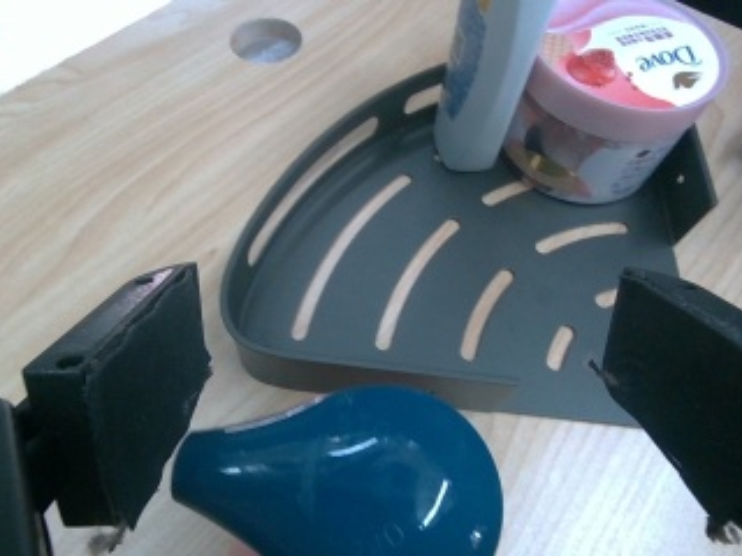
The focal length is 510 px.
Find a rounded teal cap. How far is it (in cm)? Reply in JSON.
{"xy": [344, 480], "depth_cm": 7.2}
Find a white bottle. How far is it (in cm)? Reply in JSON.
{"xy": [483, 79], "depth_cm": 23.2}
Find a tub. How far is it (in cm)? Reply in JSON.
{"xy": [608, 105], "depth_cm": 22.6}
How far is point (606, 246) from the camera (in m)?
0.27
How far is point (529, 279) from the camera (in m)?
0.26
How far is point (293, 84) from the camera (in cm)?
33.0
